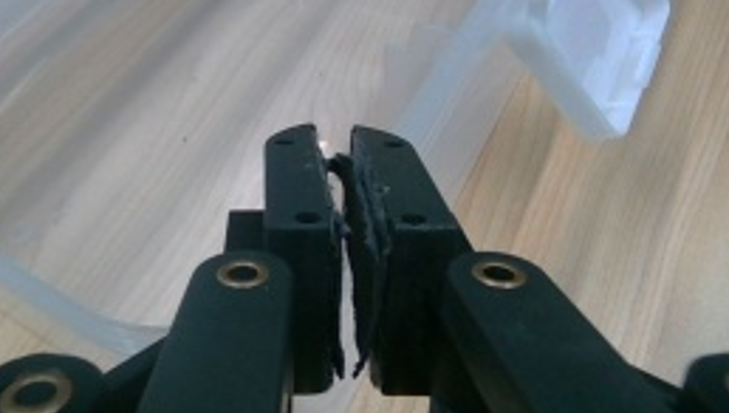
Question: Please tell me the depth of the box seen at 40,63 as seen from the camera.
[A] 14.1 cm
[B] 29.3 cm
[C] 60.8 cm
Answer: [B]

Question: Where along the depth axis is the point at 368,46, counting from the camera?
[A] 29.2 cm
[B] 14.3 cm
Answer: [A]

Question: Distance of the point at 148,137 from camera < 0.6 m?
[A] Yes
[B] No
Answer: [A]

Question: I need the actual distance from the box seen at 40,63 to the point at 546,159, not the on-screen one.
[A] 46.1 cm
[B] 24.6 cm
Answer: [B]

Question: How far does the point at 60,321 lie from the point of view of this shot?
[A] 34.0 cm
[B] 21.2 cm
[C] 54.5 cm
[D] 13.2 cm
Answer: [B]

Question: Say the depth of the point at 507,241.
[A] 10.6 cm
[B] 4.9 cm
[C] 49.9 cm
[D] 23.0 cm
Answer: [D]

